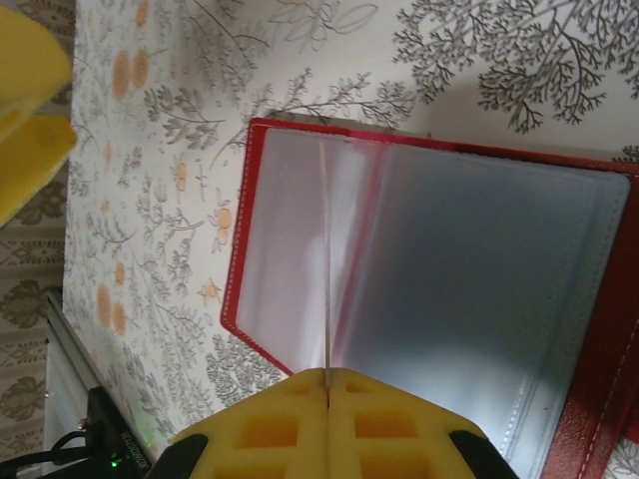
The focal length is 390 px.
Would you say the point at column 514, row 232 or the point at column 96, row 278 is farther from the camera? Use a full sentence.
Ranking the point at column 514, row 232 and the point at column 96, row 278 by depth, the farther comes out as the point at column 96, row 278.
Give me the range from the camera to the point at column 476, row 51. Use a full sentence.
The distance between the lens and the point at column 476, row 51 is 0.115 m.
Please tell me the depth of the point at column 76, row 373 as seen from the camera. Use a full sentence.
The range from the camera to the point at column 76, row 373 is 0.419 m.
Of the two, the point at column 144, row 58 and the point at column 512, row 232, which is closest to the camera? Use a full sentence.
The nearer to the camera, of the point at column 144, row 58 and the point at column 512, row 232, is the point at column 512, row 232.
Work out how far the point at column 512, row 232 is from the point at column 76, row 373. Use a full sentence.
The distance separating the point at column 512, row 232 and the point at column 76, row 373 is roughly 0.471 m.
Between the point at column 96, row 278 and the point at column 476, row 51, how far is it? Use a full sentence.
distance from the point at column 476, row 51 to the point at column 96, row 278 is roughly 0.378 m
